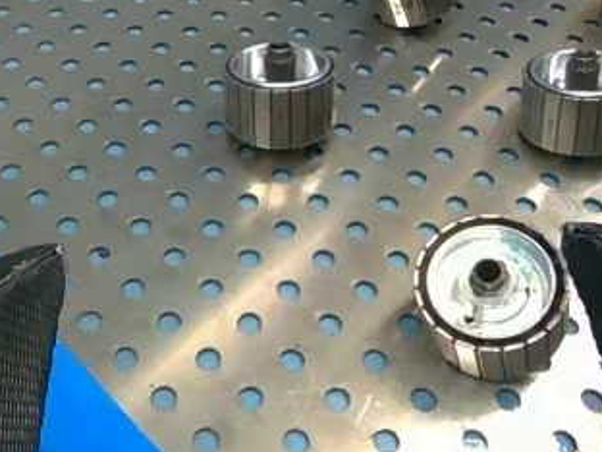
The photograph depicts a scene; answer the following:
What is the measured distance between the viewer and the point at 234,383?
0.677ft

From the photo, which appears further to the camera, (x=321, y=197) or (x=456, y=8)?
(x=456, y=8)

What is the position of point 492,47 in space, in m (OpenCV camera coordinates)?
(0.078, -0.074, 0.313)

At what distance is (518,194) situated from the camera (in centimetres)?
26.2

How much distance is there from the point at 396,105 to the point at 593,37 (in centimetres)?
9.9

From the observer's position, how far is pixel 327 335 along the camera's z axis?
22.0cm

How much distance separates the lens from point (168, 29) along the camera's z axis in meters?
0.306

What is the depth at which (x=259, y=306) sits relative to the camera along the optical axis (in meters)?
0.224

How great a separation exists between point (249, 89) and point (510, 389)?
119mm

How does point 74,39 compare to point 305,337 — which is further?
point 74,39

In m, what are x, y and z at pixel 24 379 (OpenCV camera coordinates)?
(-0.032, 0.018, 0.087)

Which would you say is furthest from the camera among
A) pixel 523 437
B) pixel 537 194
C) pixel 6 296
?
pixel 537 194

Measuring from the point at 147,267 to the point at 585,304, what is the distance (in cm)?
15.1

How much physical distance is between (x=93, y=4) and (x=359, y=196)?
0.148 metres

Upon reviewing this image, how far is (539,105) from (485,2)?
0.299 ft

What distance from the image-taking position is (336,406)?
0.676 feet

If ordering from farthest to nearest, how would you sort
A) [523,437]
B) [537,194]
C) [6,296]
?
[537,194] > [523,437] > [6,296]

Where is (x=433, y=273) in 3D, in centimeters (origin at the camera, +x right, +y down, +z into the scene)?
(3.5, 1.2, 21.1)

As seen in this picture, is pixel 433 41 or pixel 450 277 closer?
pixel 450 277

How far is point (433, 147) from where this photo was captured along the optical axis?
27.3 cm

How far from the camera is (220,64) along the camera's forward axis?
29.4 cm

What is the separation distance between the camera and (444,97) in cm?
29.1

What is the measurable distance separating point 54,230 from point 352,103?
0.118 m
